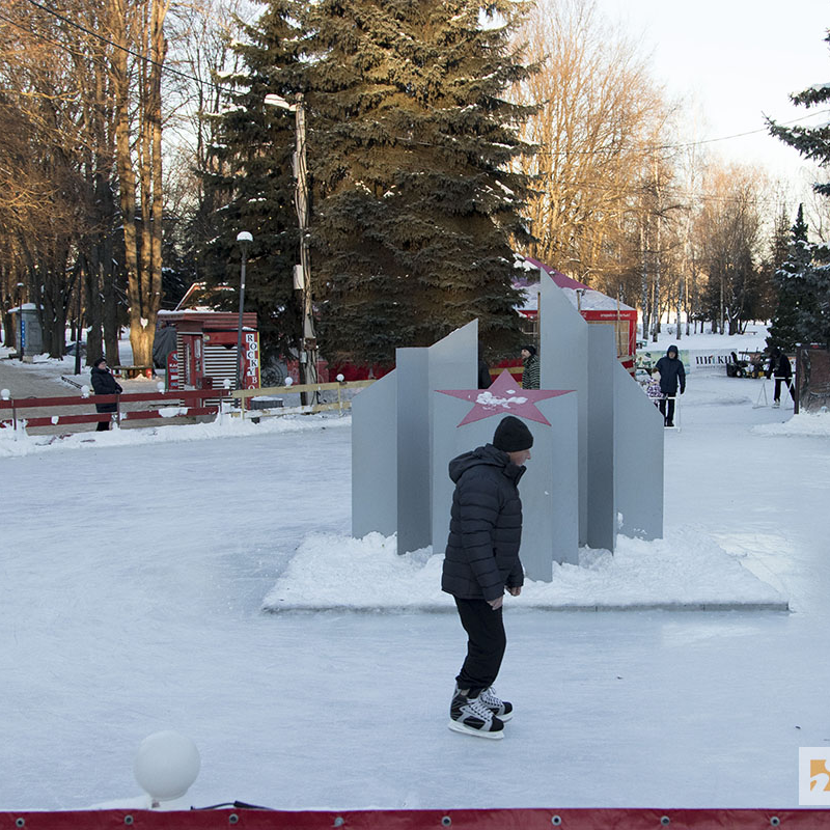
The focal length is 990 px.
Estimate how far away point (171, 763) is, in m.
2.91
